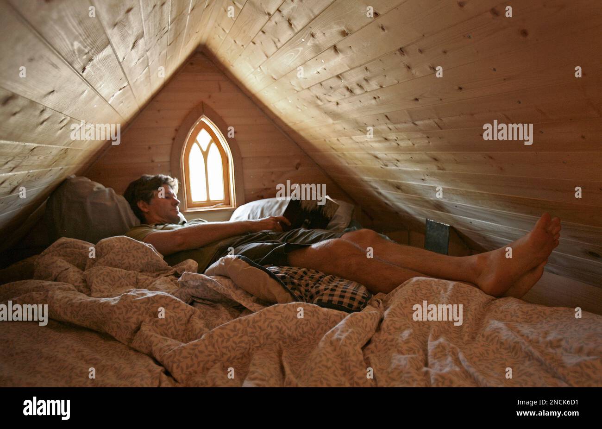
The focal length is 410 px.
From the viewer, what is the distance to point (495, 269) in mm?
1490

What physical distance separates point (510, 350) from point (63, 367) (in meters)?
1.16

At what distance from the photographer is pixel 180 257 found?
2160 mm

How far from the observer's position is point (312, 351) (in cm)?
108

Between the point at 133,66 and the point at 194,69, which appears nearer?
the point at 133,66

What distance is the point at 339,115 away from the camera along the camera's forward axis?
227cm

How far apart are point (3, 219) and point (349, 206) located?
209cm

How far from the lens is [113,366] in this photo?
3.48 ft

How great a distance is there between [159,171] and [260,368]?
2501mm

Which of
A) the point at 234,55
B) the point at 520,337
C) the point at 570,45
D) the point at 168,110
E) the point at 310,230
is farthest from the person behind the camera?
the point at 168,110

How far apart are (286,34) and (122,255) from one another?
1183mm

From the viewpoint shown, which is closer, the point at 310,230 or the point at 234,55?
the point at 310,230

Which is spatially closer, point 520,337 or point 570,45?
point 570,45

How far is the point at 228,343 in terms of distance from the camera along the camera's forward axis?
1.14 metres

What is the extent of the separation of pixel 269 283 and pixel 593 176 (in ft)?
3.83

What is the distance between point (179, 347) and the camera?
1.11 metres

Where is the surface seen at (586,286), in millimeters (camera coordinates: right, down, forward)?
(1548, 391, 2246)

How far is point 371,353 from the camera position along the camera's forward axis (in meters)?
1.13

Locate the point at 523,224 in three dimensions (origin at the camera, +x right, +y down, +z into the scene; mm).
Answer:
(1119, 52, 2076)

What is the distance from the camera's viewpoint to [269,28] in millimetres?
1847

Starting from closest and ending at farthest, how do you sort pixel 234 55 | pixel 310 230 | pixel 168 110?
1. pixel 310 230
2. pixel 234 55
3. pixel 168 110

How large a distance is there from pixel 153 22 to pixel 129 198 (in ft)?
5.08

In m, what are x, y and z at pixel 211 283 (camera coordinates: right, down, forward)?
(-0.32, 0.25, 1.48)
